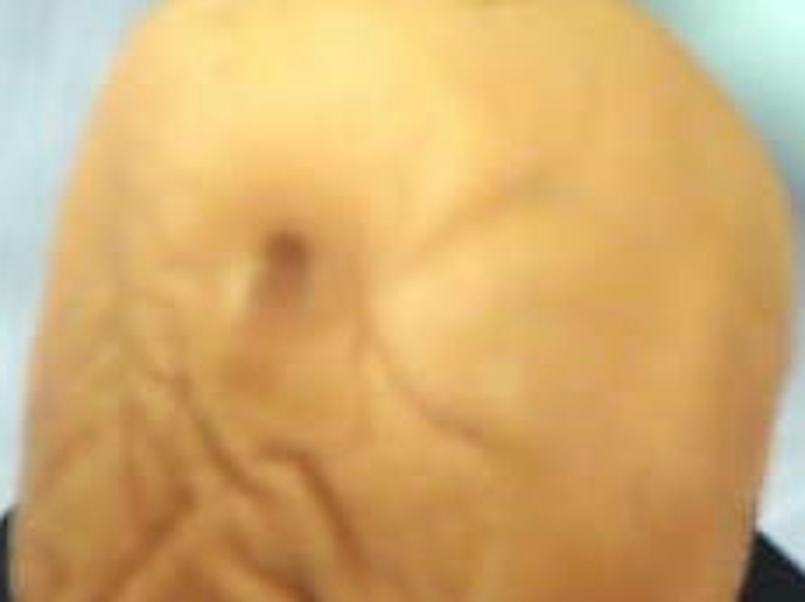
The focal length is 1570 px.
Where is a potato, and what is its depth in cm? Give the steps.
Location: (386, 495)
Edges: (22, 455), (768, 455)
Span in pixels = 768 − 22 = 746 px
Actual span ≈ 4.4 cm
Distance = focal length × actual span ÷ span in pixels = 1570 × 4.4 ÷ 746 = 9.3 cm
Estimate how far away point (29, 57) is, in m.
0.203
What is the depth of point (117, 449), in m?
0.089
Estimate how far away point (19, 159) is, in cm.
20.8
